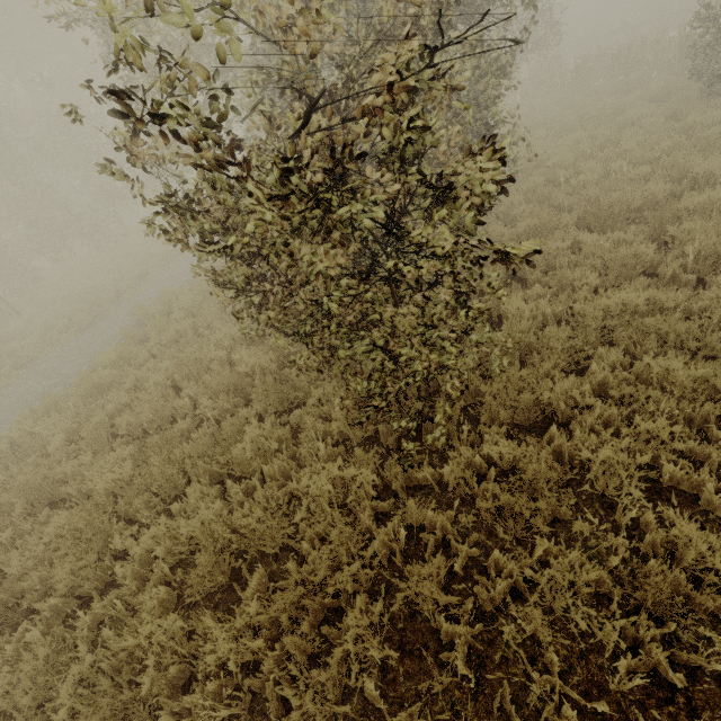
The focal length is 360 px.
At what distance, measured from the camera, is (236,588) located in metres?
3.58

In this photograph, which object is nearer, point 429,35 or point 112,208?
point 429,35

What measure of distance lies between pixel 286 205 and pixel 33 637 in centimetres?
521

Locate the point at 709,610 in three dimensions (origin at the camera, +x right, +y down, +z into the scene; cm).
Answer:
(257, 184, 266)

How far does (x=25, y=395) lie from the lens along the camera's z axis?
910 cm

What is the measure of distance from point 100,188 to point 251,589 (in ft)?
72.5

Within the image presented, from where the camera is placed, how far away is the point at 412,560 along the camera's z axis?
3574 millimetres

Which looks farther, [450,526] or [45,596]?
[45,596]

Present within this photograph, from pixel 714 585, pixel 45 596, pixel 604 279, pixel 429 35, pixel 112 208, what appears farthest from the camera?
pixel 112 208

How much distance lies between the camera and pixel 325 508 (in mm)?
4094

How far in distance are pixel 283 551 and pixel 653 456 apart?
3.98 meters

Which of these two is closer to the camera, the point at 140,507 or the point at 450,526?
the point at 450,526

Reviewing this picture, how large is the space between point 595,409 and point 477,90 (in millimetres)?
6632

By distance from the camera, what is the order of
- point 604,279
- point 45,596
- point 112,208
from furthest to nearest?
point 112,208, point 604,279, point 45,596

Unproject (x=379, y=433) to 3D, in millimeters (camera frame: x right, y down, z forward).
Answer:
(256, 999, 4957)

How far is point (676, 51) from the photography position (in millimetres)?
14977

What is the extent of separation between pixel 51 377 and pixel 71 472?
5533 millimetres

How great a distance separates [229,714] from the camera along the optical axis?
120 inches

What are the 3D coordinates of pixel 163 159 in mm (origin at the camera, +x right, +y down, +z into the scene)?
(-1520, -1555, 2787)

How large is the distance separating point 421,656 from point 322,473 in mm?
1839

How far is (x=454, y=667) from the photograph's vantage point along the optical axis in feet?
9.09

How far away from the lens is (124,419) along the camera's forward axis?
6242mm

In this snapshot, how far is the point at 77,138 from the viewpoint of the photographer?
682 inches
